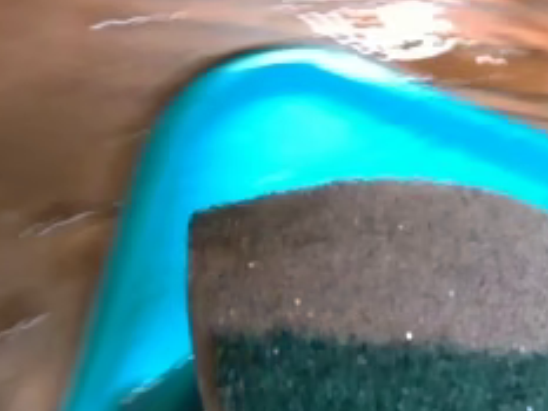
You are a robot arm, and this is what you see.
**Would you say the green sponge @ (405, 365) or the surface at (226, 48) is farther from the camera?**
The surface at (226, 48) is the more distant one.

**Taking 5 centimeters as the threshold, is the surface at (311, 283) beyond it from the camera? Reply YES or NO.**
YES

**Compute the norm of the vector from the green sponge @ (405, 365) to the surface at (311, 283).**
Straight line: 1.2 centimeters.

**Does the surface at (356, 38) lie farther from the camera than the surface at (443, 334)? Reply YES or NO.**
YES

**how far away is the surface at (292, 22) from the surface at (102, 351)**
Estimated: 12.6 centimeters.

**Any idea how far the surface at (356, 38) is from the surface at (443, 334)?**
approx 20.1 centimeters

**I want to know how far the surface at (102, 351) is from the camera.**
The depth is 26.1 centimeters.

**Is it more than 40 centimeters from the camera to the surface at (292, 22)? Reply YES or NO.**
NO

